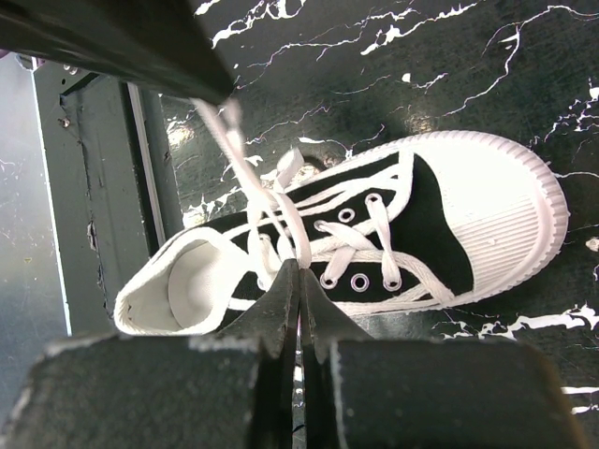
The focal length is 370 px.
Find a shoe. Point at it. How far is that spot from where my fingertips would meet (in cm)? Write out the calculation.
Where the fingertips would meet: at (298, 276), depth ≈ 14.9 cm
Shoe: at (435, 220), depth ≈ 17.5 cm
Forward = object depth − fingertip depth = 17.5 − 14.9 = 2.6 cm
Right of the fingertips ≈ 6.5 cm
Down from the fingertips ≈ -2.3 cm
Total distance = √(forward² + right² + down²) = √(2.6² + 6.5² + (-2.3)²) = 7.4 cm
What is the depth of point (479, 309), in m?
0.202
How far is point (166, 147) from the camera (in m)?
0.316
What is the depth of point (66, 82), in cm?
36.7
